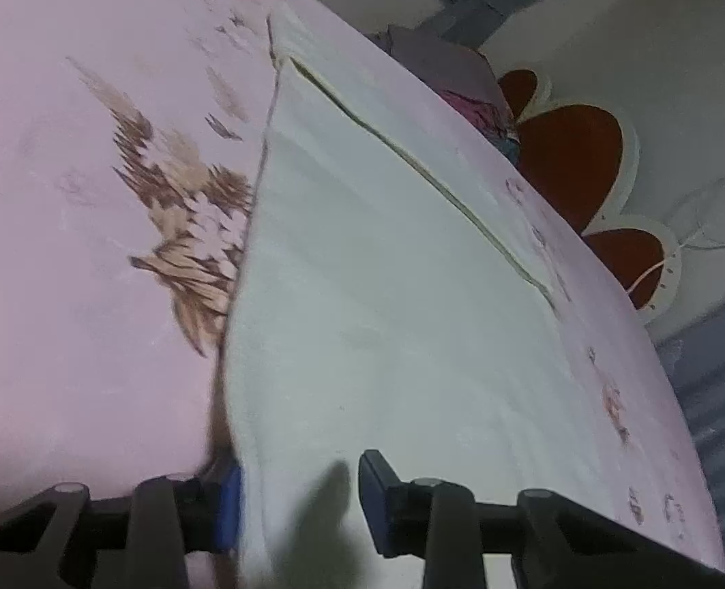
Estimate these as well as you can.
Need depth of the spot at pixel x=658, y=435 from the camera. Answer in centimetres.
69.7 cm
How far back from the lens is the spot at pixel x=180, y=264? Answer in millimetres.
164 mm
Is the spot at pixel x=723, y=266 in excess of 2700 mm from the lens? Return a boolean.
false
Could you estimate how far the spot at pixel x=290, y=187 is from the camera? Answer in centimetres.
25.0 cm
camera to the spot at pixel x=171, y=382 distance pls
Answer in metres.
0.134 m
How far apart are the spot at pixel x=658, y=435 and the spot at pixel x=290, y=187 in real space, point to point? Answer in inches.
29.1 in
